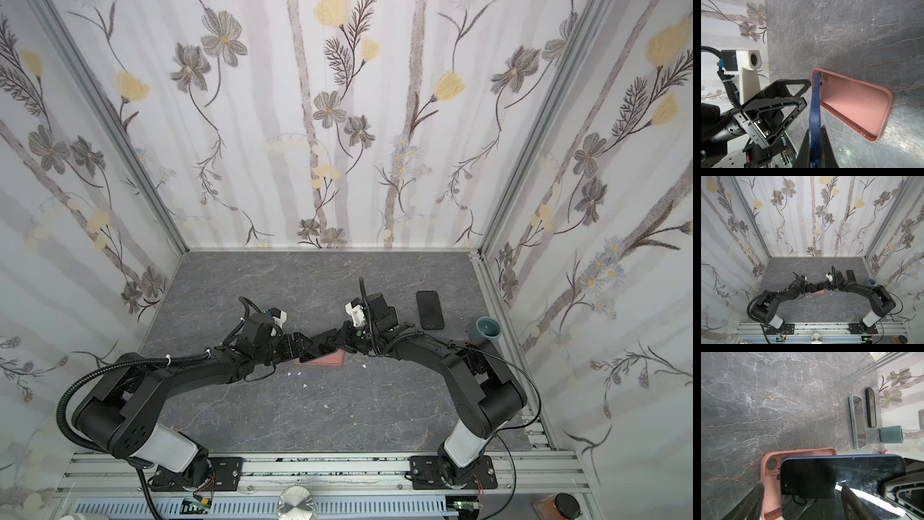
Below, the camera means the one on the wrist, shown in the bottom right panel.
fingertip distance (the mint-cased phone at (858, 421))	0.268 m.
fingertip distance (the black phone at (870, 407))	0.412 m.
